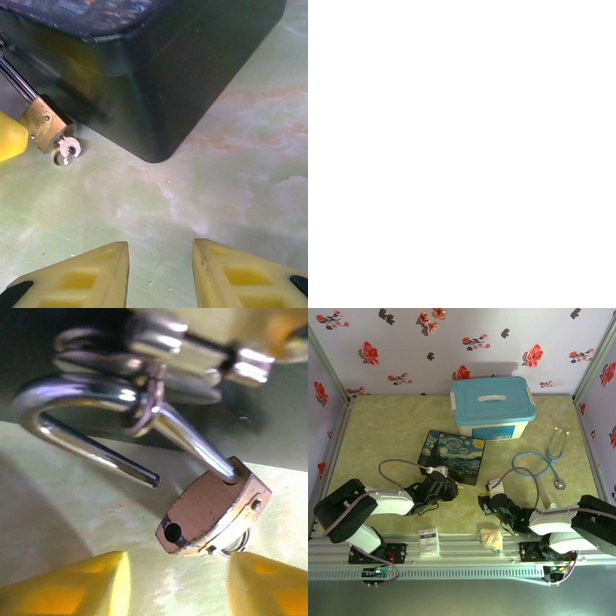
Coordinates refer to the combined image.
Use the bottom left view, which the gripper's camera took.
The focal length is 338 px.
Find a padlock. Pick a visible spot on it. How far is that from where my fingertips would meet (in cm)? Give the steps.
Where the fingertips would meet: pixel (178, 547), depth ≈ 9.5 cm
Padlock: pixel (212, 515), depth ≈ 9.1 cm
Ahead = object depth - fingertip depth = 9.1 - 9.5 = -0.4 cm
Right of the fingertips ≈ 0.9 cm
Down from the fingertips ≈ -1.0 cm
Total distance = √(ahead² + right² + down²) = √((-0.4)² + 0.9² + (-1.0)²) = 1.4 cm
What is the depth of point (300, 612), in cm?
7.2
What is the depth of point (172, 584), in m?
0.10
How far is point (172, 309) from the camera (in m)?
0.04
